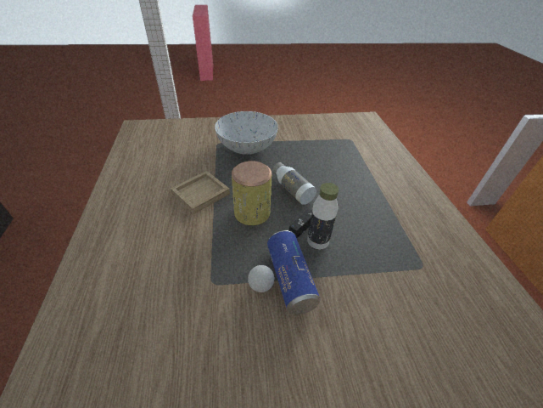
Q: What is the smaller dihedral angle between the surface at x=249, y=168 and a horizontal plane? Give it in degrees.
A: 0 deg
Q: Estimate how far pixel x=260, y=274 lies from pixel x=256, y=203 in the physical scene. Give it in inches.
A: 5.6 inches
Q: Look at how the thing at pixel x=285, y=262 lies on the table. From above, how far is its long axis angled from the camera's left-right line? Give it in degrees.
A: 76 deg
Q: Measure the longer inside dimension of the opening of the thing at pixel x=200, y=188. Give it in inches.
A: 3.1 inches
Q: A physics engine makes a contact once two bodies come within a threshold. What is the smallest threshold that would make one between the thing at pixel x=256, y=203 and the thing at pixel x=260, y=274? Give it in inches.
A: 4.4 inches
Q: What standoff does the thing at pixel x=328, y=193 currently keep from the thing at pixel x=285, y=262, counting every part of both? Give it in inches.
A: 1.2 inches
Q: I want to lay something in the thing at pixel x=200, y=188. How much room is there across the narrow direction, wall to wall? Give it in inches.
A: 2.8 inches
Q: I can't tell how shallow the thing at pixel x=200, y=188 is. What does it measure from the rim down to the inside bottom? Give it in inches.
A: 0.3 inches
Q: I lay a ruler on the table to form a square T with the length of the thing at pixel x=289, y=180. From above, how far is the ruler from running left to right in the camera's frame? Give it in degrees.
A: 35 deg
